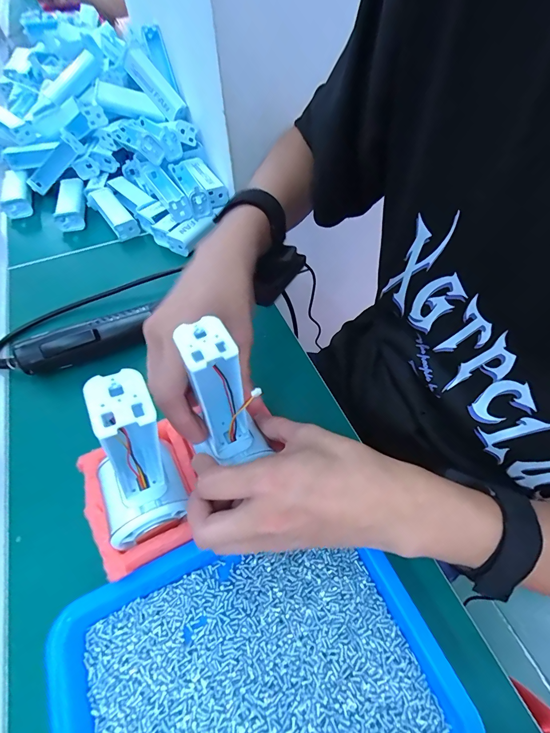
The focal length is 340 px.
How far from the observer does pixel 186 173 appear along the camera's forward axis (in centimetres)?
52.4

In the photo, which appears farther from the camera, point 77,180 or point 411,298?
point 77,180

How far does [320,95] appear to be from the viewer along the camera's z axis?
0.310 m

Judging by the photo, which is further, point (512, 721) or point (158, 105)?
point (158, 105)

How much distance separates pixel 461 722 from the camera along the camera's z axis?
194 millimetres

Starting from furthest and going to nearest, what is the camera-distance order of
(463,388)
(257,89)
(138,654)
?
(257,89) → (463,388) → (138,654)

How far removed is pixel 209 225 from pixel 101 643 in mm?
449

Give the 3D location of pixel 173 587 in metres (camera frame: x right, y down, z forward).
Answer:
(-0.073, 0.158, 0.245)

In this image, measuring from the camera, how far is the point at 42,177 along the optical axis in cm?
56.2

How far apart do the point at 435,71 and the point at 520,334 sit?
16.9 centimetres

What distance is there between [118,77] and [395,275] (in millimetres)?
536

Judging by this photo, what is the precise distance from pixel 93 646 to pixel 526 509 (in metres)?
0.283

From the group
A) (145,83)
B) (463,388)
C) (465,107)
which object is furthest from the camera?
(145,83)

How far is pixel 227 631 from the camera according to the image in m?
0.231

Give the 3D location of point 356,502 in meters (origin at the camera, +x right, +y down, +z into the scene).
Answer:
(0.045, 0.076, 0.191)

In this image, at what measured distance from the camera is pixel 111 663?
0.218m

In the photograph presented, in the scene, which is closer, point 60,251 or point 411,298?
point 411,298

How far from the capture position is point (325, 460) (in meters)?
0.200

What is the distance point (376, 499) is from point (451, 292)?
175mm

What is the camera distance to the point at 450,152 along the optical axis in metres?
0.217

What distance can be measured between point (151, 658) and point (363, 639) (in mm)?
137

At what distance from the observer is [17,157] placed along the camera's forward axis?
1.892ft

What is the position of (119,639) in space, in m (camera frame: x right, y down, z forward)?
(-0.102, 0.179, 0.225)
